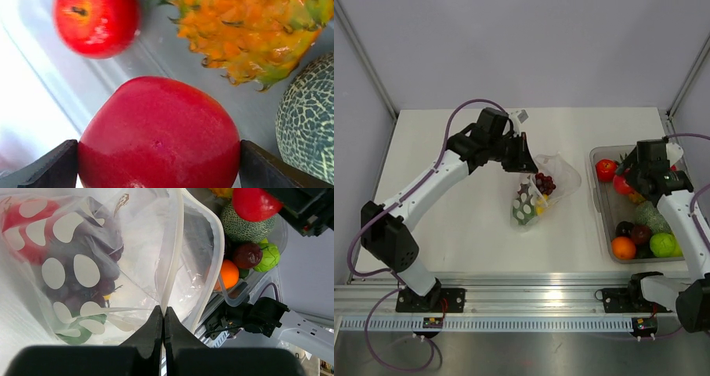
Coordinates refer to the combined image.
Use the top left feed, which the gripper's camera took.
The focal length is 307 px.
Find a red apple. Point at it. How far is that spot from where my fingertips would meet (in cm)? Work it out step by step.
Where the fingertips would meet: pixel (158, 148), depth ~ 14.9 cm
Red apple: pixel (96, 14), depth ~ 25.5 cm
Ahead = object depth - fingertip depth = 25.5 - 14.9 = 10.6 cm
Right of the fingertips ~ -5.3 cm
Down from the fingertips ~ -9.8 cm
Total distance = sqrt(ahead**2 + right**2 + down**2) = sqrt(10.6**2 + (-5.3)**2 + (-9.8)**2) = 15.4 cm
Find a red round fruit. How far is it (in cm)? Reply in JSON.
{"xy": [159, 156], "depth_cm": 11.5}
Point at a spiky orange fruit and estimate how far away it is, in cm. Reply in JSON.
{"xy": [253, 4], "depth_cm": 18.6}
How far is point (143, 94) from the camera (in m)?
0.13
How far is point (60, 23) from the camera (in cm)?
26.9
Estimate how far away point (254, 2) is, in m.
0.19
